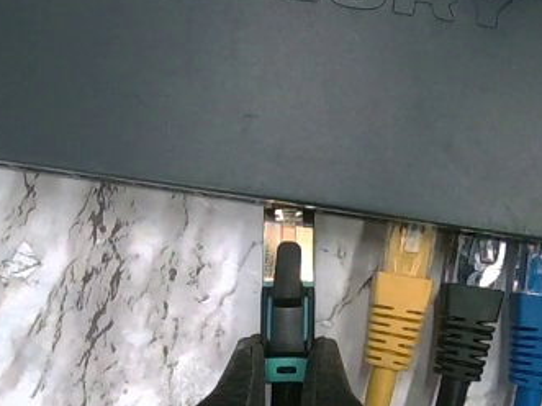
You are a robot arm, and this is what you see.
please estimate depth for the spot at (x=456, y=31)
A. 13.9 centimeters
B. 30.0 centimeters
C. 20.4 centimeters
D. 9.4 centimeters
A.

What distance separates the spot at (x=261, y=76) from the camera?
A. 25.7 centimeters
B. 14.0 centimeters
B.

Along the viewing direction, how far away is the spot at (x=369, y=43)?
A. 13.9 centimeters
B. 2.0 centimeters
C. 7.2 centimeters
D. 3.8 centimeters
A.

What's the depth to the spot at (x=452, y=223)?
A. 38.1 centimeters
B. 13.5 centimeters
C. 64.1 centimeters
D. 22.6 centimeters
B.

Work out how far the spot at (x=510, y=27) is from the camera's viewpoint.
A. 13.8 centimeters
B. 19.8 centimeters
A.

